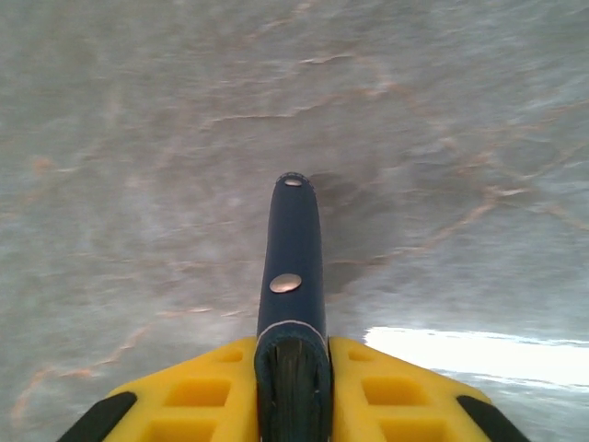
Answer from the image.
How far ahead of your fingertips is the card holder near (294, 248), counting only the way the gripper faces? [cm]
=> 1.2cm
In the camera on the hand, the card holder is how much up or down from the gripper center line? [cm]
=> up 2.5cm
